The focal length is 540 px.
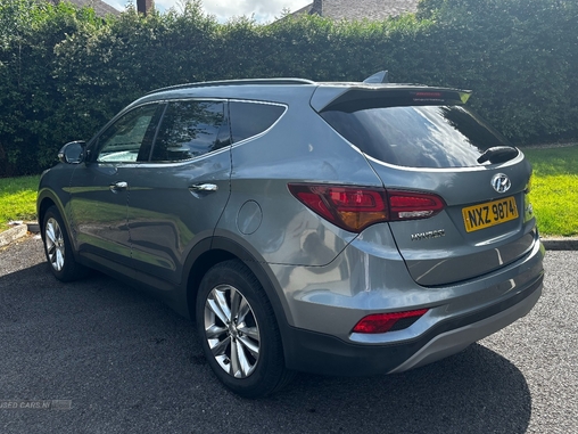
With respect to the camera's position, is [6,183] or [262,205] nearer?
[262,205]

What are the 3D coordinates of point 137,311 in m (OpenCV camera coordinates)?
(-1.30, 0.80, 4.59)

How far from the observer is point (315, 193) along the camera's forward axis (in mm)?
2657

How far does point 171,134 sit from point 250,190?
1123mm

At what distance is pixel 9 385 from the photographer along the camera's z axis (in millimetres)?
3359

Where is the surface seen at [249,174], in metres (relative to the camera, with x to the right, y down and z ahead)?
(-0.22, -0.23, 2.98)

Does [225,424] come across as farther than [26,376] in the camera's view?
No

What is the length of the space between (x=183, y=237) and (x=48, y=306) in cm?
204

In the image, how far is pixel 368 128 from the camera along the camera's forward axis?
9.12 ft

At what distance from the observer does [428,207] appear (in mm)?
2612

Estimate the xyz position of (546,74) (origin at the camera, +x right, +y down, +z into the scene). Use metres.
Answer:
(6.11, -3.38, 13.00)

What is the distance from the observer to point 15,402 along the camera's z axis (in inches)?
125

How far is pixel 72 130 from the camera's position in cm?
1143

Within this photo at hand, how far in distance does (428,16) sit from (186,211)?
48.5 ft

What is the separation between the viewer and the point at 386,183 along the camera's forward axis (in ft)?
8.38

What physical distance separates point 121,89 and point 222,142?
9.18m

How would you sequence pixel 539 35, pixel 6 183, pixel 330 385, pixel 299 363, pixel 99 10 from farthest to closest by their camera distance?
pixel 99 10 > pixel 539 35 > pixel 6 183 > pixel 330 385 > pixel 299 363

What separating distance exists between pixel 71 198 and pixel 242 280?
2.63m

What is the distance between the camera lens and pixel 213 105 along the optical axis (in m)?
3.55

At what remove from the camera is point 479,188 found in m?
2.81

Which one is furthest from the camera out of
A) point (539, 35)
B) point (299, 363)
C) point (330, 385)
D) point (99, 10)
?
point (99, 10)

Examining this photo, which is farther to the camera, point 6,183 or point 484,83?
point 484,83

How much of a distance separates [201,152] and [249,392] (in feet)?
4.89
